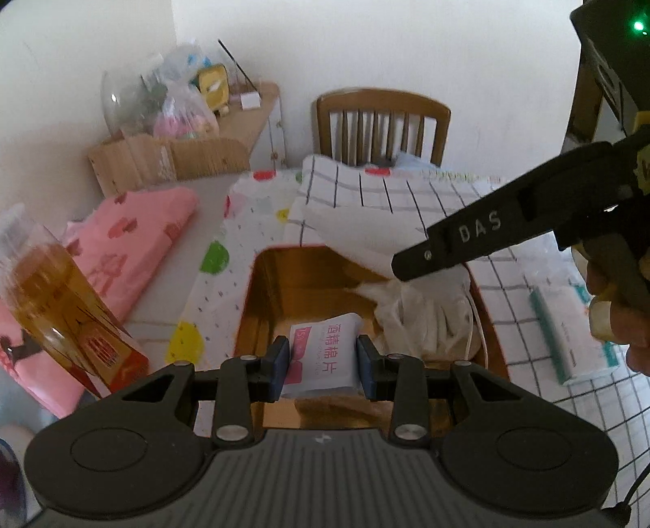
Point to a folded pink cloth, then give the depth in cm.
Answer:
[134,235], 36.4 cm

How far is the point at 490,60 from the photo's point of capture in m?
0.821

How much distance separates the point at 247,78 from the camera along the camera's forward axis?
836 millimetres

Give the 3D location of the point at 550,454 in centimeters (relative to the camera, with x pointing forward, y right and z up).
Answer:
(4.1, 4.7, -3.8)

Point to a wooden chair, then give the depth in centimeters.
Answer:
(382, 121), 98.4 centimeters

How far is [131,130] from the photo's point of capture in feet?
1.480

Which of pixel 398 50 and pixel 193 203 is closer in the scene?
pixel 193 203

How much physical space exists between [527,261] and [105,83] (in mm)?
774

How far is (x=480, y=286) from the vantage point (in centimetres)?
30.7

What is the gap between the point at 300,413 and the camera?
0.220 metres

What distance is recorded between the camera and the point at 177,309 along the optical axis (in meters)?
0.299

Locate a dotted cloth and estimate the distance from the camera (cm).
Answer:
[228, 260], 34.9 cm

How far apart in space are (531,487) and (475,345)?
192 mm

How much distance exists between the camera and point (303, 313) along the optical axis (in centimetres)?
30.1

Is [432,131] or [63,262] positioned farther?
[432,131]

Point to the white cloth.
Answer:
(358, 240)

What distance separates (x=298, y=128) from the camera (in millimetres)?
1057

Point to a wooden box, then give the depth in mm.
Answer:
(260,293), 262 mm

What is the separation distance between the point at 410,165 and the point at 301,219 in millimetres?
699

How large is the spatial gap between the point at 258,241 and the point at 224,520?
1.167ft

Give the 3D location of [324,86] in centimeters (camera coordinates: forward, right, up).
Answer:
(94.6, 0.8, 65.9)

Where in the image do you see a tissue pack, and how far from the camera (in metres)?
[569, 332], 0.226 metres

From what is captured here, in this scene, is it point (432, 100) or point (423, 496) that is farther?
point (432, 100)
